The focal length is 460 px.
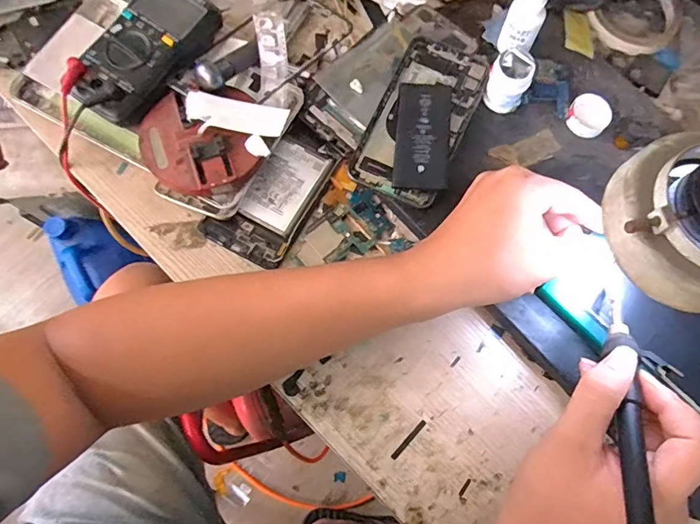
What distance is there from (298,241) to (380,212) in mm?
73

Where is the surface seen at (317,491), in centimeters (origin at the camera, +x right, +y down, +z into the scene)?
(-6.8, 51.5, 99.2)

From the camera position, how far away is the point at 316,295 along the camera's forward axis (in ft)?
0.950

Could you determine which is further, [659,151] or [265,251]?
[265,251]

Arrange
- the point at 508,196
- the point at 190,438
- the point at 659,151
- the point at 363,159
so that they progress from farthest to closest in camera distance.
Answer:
1. the point at 190,438
2. the point at 363,159
3. the point at 508,196
4. the point at 659,151

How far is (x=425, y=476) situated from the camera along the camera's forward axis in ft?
1.064

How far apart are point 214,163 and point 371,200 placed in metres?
0.126

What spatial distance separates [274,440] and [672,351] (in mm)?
611

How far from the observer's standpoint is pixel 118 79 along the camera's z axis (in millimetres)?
387

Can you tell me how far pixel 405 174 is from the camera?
36.1 cm

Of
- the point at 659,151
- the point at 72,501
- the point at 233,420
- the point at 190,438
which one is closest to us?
the point at 659,151

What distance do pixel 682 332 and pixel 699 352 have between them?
0.018m

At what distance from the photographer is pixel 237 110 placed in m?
0.377

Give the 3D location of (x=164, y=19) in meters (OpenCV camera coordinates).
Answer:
(-0.143, -0.190, 0.396)

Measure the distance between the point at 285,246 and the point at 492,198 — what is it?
0.171 m

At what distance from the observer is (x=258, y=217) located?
38.5cm

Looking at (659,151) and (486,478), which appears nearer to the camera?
(659,151)

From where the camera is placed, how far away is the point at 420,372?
349 millimetres

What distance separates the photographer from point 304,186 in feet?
1.286

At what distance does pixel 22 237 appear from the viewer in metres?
1.205

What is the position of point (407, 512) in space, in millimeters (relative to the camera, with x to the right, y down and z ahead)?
(43, 184, 317)

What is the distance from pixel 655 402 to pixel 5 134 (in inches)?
40.05

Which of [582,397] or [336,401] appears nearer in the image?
[582,397]
